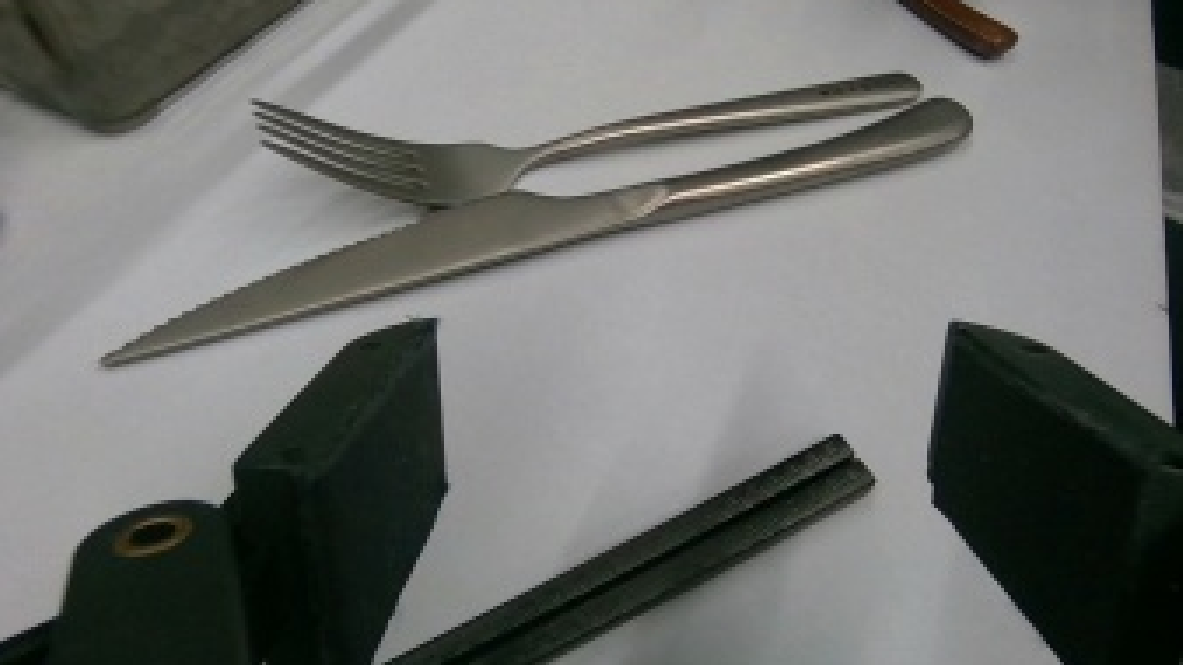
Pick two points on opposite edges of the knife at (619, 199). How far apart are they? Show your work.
True size: about 21.5 cm
Edges: (187, 311), (963, 111)
Apparent size = sqrt((963 - 187)^2 + (311 - 111)^2) = 801 px
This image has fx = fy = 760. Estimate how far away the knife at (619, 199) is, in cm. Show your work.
Depth = focal length * true size / apparent size = 760 * 21.5 / 801 = 20.4 cm
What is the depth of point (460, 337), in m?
0.168
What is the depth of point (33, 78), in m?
0.186
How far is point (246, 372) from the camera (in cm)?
15.7
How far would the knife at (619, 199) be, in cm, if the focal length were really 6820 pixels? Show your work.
Depth = focal length * true size / apparent size = 6820 * 21.5 / 801 = 183.1 cm
